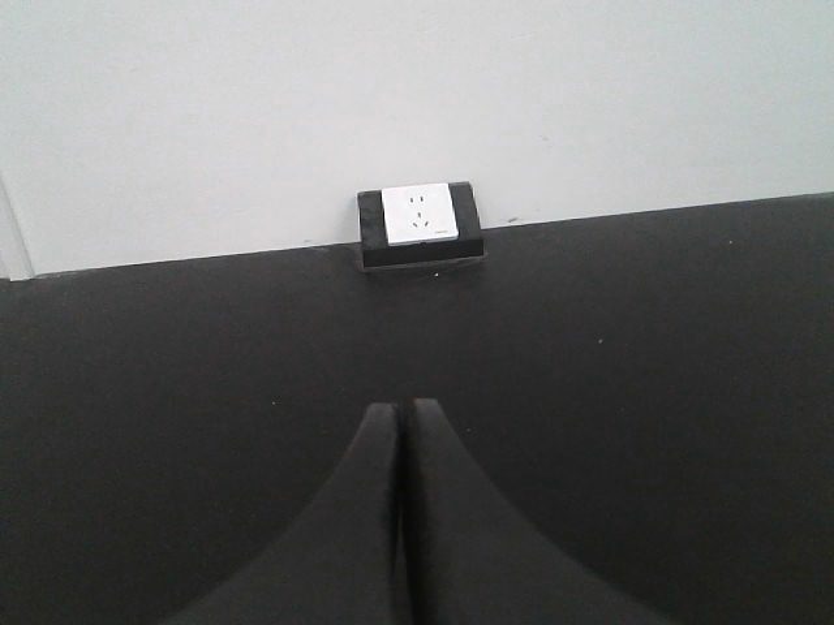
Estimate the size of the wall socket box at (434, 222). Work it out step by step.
Physical size: about 14.3 cm
Endpoints: (361, 231), (477, 217)
Size in pixels = sqrt((477 - 361)^2 + (231 - 217)^2) = 117 px
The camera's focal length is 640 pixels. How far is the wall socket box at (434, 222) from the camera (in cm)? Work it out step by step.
Depth = focal length * physical size / size in pixels = 640 * 14.3 / 117 = 78.2 cm
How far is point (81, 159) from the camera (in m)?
0.77
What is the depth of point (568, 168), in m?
0.83
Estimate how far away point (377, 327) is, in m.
0.64
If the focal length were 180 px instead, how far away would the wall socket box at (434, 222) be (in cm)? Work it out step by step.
Depth = focal length * physical size / size in pixels = 180 * 14.3 / 117 = 22.0 cm
